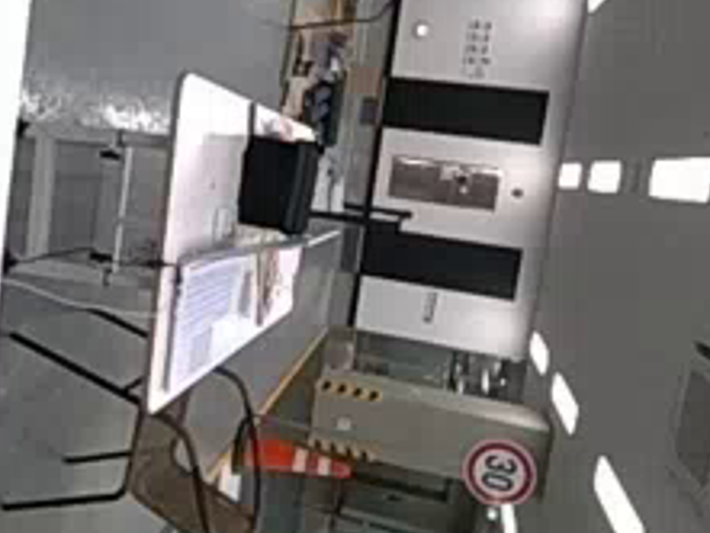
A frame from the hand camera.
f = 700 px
How far does the spot at pixel column 618, row 335 lie from the point of view of this shot?
approximately 20.1 ft
The spot at pixel column 486, row 33 or the spot at pixel column 49, row 287: which one is nearer the camera?
the spot at pixel column 49, row 287
Report the point-to-point distance between the spot at pixel column 383, row 386 and the spot at pixel column 618, row 335.
approximately 10.1 ft
Which is closer: the spot at pixel column 383, row 386, the spot at pixel column 274, row 187?
the spot at pixel column 274, row 187
Next, the distance between the spot at pixel column 538, row 235 and the spot at pixel column 274, row 187.
approximately 25.3 ft
Let me know the depth of the spot at pixel column 232, row 319.
approximately 5.3 ft
